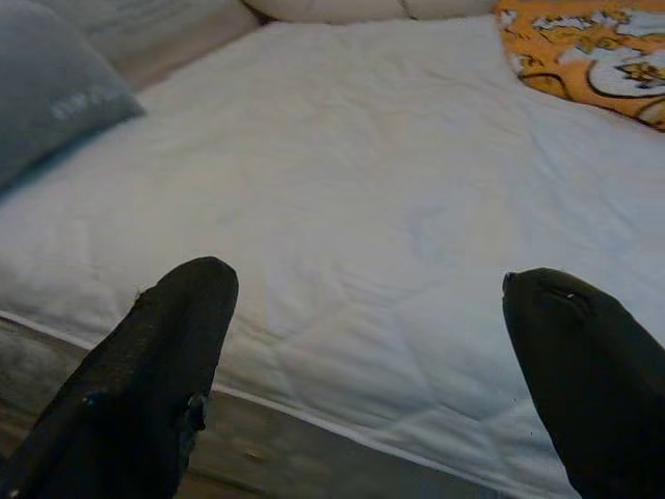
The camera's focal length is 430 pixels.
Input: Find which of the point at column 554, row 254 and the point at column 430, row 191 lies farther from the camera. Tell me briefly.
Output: The point at column 430, row 191 lies farther out.
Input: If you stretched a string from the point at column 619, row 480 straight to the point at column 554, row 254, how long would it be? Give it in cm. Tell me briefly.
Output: Estimated: 38.2 cm.
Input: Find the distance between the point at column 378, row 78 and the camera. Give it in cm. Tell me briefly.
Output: Depth: 82.5 cm.
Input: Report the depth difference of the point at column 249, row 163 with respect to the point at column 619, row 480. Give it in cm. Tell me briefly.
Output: Estimated 53.1 cm.
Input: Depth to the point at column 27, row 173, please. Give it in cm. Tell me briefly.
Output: Maybe 61.9 cm.
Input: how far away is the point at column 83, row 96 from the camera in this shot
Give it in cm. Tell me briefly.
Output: About 67.0 cm from the camera.
